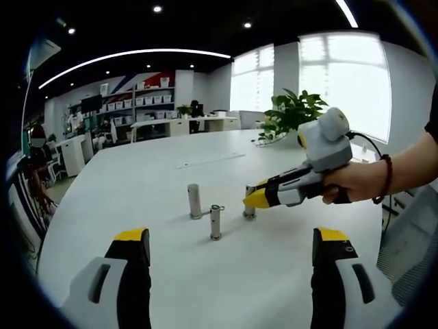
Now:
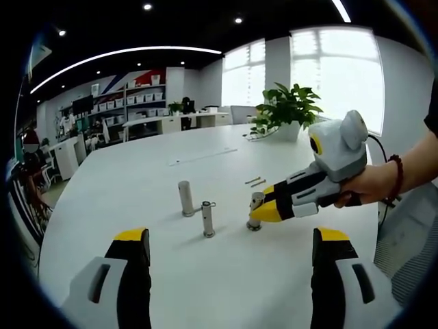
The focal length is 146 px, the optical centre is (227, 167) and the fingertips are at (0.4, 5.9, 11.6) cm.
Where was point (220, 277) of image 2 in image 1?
[225, 278]
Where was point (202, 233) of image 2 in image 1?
[209, 236]
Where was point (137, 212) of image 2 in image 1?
[143, 213]
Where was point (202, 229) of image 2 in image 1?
[210, 232]
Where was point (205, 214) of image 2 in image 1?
[214, 217]
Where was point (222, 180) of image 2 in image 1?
[230, 184]
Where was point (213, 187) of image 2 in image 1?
[220, 191]
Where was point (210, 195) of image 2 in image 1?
[218, 199]
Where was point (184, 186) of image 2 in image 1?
[193, 189]
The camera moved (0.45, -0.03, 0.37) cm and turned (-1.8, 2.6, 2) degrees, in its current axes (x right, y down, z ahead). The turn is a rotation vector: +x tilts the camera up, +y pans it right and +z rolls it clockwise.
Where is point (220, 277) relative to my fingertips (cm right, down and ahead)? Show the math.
Same point in image 1: (225, 278)
Lens distortion: too large to triangulate
Depth by eye ≈ 14.5 cm
Right of the camera ≈ -0.9 cm
Down from the camera ≈ 13.9 cm
From the fingertips = (right, down, depth) − fingertips = (-0.9, 13.9, 14.5) − (0.4, 5.9, 11.6) = (-1.3, 8.0, 2.9) cm
Would closing now pinch that exact spot? no
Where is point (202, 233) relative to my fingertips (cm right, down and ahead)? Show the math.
Same point in image 1: (209, 236)
Lens distortion: small
Without the rotation = (209, 236) rotated by (1.8, -2.6, -2) degrees = (205, 232)
Parallax in x = 205 − 202 = 3 px, too small to triangulate
Depth by eye ≈ 21.6 cm
Right of the camera ≈ -4.0 cm
Down from the camera ≈ 10.7 cm
From the fingertips = (right, down, depth) − fingertips = (-4.0, 10.7, 21.6) − (0.4, 5.9, 11.6) = (-4.4, 4.8, 10.0) cm
Would closing now pinch that exact spot? no
